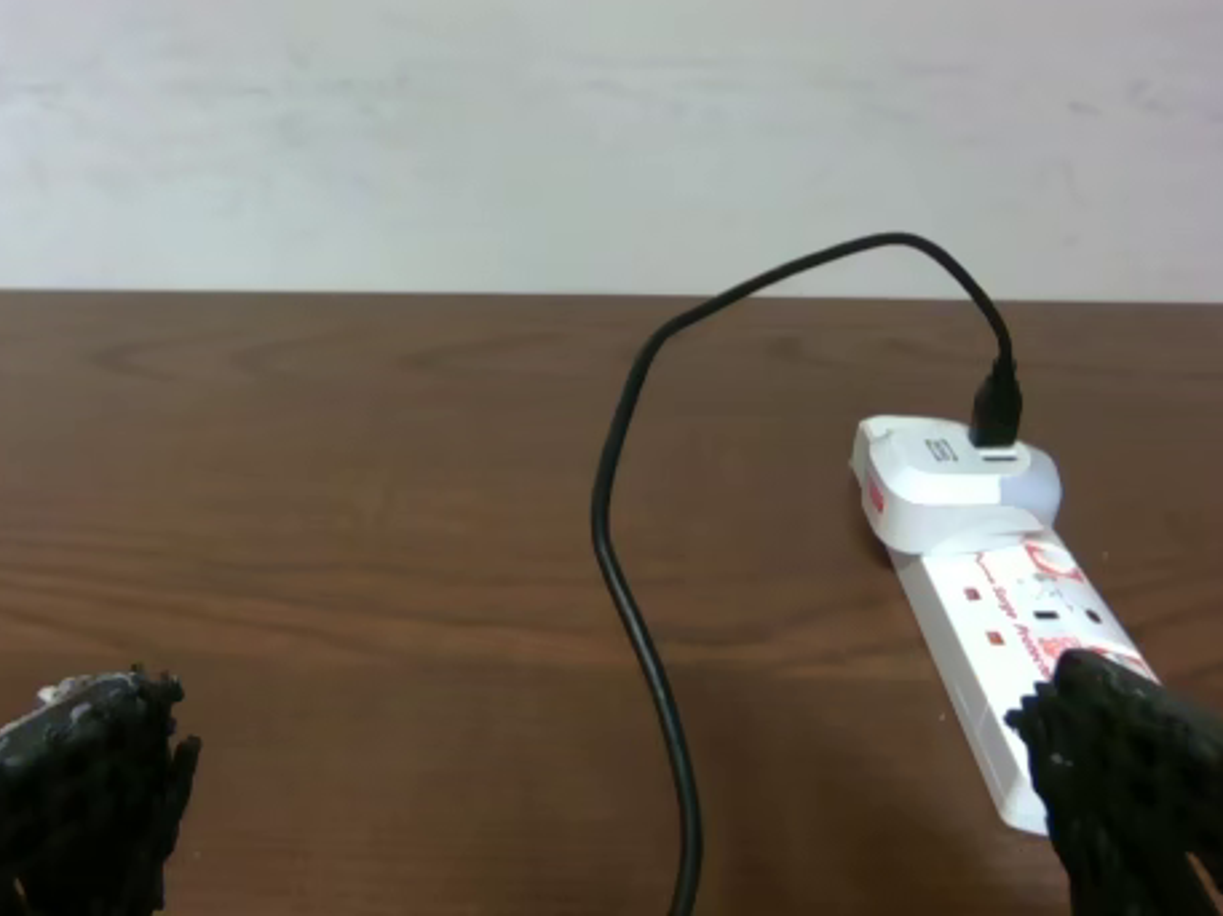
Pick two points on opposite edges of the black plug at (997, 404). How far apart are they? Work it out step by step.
True span ~ 3.4 cm
Edges: (991, 445), (1005, 358)
Apparent span = sqrt((1005 - 991)**2 + (445 - 358)**2) = 88 px
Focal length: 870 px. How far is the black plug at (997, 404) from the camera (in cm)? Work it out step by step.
Distance = focal length * true span / apparent span = 870 * 3.4 / 88 = 33.6 cm
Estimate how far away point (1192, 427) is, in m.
0.451
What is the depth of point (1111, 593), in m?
0.348
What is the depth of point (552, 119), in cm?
56.3
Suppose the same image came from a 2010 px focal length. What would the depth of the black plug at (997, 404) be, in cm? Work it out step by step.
Distance = focal length * true span / apparent span = 2010 * 3.4 / 88 = 77.7 cm
